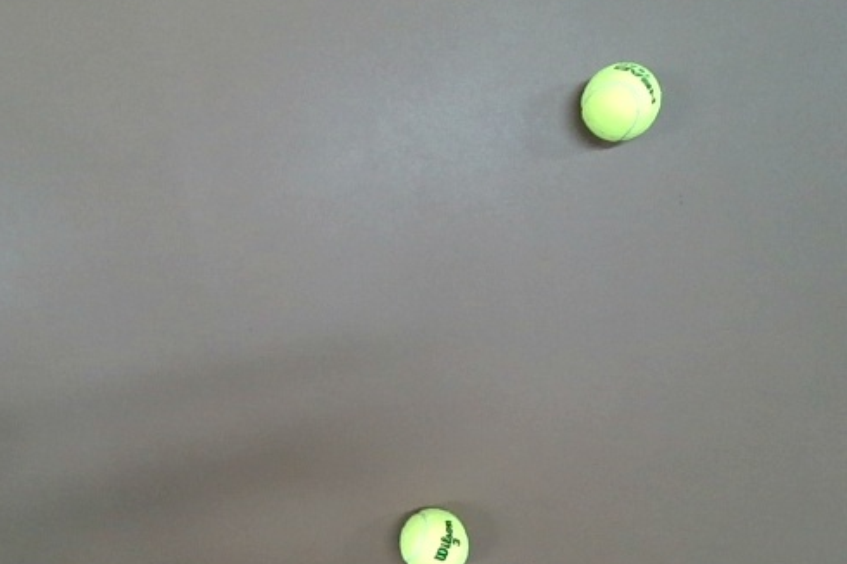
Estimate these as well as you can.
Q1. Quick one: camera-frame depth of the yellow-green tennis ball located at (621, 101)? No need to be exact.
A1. 23 inches

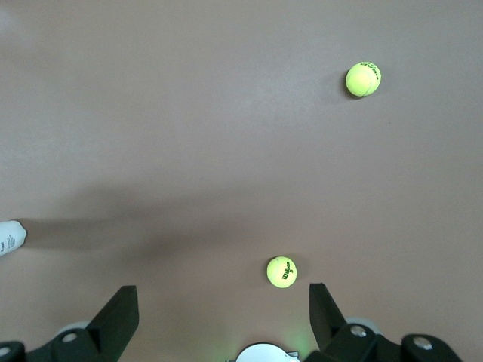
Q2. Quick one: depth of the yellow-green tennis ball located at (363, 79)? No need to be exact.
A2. 23 inches

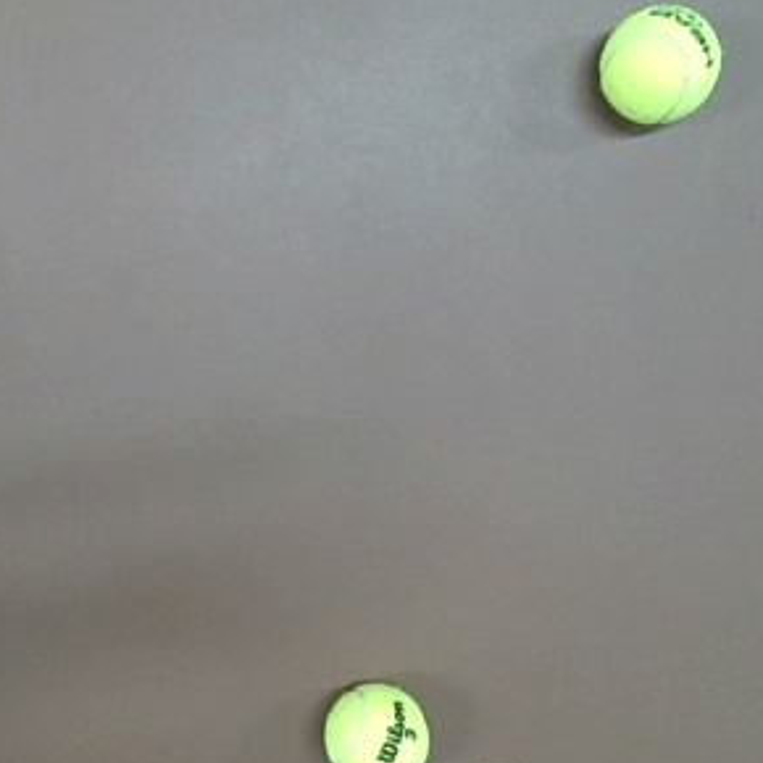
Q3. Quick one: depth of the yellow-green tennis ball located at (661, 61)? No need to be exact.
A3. 23 inches

